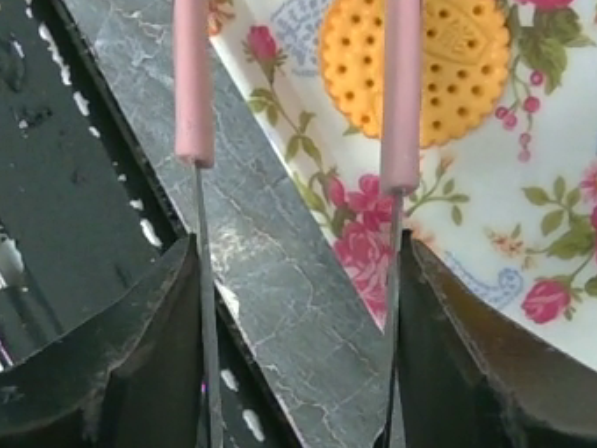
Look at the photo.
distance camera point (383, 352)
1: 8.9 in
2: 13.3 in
1
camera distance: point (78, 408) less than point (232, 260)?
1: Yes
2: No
1
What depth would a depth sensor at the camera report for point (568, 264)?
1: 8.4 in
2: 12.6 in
1
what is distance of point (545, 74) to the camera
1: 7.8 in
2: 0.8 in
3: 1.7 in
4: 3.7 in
1
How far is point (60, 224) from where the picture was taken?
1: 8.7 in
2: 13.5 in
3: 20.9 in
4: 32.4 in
1
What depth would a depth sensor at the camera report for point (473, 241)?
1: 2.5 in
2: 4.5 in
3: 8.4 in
3
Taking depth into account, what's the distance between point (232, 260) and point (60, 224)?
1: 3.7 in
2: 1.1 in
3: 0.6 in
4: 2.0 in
4
